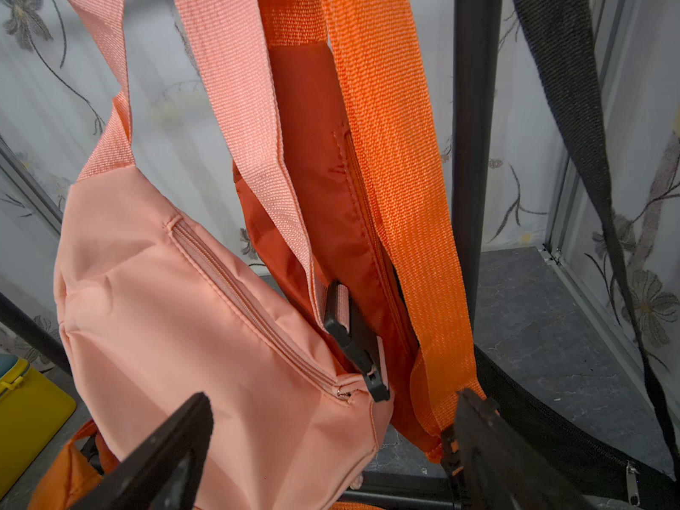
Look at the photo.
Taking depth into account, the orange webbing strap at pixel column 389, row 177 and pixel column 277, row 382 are 14.6 cm apart.
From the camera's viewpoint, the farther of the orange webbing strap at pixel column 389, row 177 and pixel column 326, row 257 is pixel column 326, row 257.
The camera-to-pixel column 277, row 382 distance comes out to 19.3 cm.
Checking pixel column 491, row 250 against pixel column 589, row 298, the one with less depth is pixel column 589, row 298.
